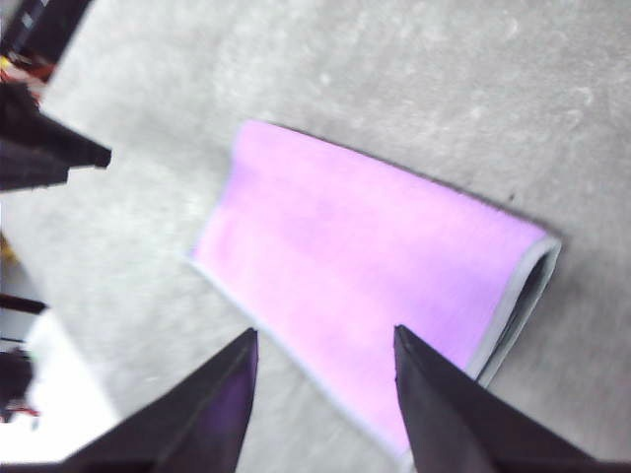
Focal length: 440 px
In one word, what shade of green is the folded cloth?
Pink
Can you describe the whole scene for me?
A folded pink-purple cloth with pale edges lies on a mottled grey surface. Two dark gripper fingers reach in from the bottom edge. A dark pointed object and some blurry, partly visible items are along the left side.
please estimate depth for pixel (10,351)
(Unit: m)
0.462 m
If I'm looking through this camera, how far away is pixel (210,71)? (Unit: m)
0.436 m
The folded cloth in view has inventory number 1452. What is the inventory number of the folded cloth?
The folded cloth's inventory number is 1452.
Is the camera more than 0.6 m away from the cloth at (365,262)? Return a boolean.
false
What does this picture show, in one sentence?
The picture shows a folded pinkish-purple cloth on a grey surface, with two dark gripper fingers in front of it.
